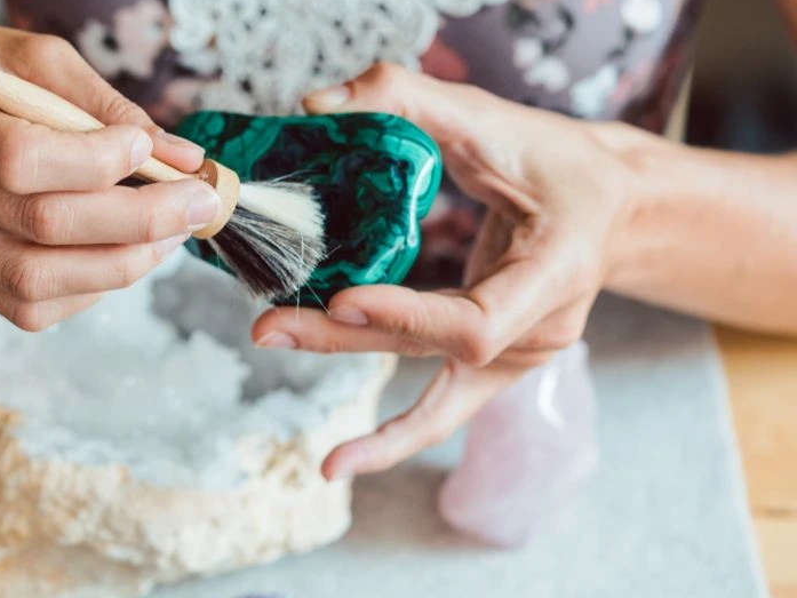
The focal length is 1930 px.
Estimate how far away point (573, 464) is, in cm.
69.0
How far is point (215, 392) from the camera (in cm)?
66.4
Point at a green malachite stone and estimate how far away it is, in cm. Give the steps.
Location: (345, 184)
Opposite edges: (196, 113), (417, 229)
Size in pixels = sqrt((417 - 196)^2 + (229 - 113)^2) = 250 px
Real size: about 7.8 cm
Depth = focal length * real size / size in pixels = 1930 * 7.8 / 250 = 60.2 cm
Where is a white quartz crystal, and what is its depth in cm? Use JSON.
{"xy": [101, 444], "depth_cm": 64.2}
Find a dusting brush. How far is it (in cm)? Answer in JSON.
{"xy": [242, 218], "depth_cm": 59.3}
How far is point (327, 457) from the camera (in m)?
0.63
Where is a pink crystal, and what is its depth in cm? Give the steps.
Location: (525, 452)
Opposite edges: (469, 534), (587, 349)
Size in pixels = sqrt((587 - 469)^2 + (534 - 349)^2) = 219 px
Real size: about 7.8 cm
Depth = focal length * real size / size in pixels = 1930 * 7.8 / 219 = 68.7 cm
